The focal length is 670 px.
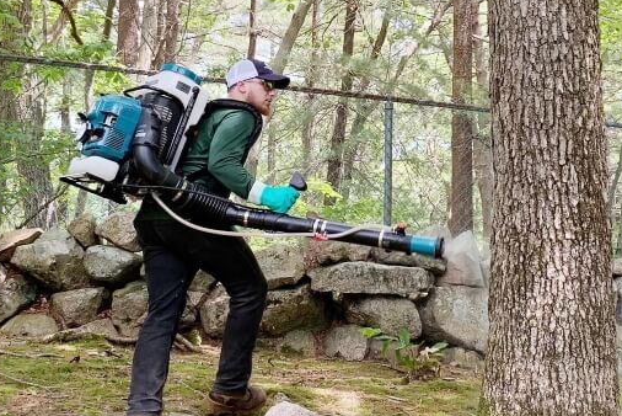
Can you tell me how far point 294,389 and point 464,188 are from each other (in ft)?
17.7

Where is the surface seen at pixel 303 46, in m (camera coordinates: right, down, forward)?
(-0.15, -2.90, 12.13)

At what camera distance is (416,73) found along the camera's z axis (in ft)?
39.4

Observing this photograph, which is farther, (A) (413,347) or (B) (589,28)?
(A) (413,347)

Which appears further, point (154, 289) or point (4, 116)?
point (4, 116)

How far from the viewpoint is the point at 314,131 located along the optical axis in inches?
482

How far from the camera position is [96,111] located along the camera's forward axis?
359 centimetres

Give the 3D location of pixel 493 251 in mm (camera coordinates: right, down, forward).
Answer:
(738, 177, 2743)

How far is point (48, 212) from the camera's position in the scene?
7697 millimetres

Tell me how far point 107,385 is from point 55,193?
3.79 meters

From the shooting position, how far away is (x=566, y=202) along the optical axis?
255 centimetres

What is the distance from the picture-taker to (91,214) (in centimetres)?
652

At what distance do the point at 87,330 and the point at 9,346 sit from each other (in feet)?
2.31

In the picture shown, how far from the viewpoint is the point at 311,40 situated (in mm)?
13530

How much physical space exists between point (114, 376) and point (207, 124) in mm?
2105

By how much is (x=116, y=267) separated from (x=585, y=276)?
4.59 meters

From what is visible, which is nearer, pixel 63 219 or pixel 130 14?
pixel 63 219

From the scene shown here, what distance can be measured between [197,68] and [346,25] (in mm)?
3075

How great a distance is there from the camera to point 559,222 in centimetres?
254

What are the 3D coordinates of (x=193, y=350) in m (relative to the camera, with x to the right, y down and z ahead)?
(-1.02, 1.24, 5.81)

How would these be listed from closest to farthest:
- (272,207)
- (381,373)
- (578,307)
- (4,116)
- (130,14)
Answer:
1. (578,307)
2. (272,207)
3. (381,373)
4. (4,116)
5. (130,14)

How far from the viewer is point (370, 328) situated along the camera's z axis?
5.90m

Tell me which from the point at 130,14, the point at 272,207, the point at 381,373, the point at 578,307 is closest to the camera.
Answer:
the point at 578,307
